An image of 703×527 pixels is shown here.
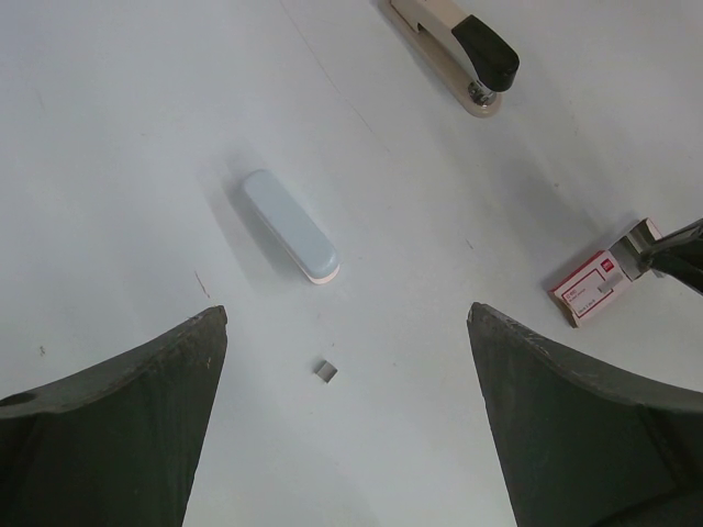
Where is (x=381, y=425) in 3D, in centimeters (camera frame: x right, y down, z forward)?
(2.2, 13.4, 36.2)

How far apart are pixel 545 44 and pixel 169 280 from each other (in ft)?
1.362

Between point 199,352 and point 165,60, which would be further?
point 165,60

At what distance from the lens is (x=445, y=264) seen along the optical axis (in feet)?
1.256

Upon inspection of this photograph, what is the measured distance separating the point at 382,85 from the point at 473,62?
84 mm

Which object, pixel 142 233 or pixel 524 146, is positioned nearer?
pixel 142 233

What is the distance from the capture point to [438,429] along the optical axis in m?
0.365

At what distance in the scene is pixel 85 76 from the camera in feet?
1.228

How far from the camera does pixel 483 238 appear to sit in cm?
38.8

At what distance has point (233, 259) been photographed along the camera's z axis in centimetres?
36.8

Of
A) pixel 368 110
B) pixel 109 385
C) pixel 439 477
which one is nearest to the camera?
pixel 109 385

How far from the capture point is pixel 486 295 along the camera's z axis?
15.05 inches

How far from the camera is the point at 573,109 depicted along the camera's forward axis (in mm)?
409

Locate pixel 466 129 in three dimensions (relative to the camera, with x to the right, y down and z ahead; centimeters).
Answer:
(10.3, -12.9, 39.9)

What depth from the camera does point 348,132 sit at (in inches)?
15.34

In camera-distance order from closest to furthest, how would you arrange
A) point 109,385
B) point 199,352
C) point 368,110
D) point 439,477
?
point 109,385
point 199,352
point 439,477
point 368,110

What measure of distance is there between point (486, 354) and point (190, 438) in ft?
0.295

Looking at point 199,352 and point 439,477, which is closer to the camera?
point 199,352

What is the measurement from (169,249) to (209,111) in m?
0.128

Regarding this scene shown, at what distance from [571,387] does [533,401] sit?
0.71 inches

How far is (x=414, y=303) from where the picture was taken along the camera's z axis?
377 millimetres

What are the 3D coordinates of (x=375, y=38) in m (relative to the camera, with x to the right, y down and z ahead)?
(0.018, -0.215, 0.402)

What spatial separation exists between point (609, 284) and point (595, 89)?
0.192 m
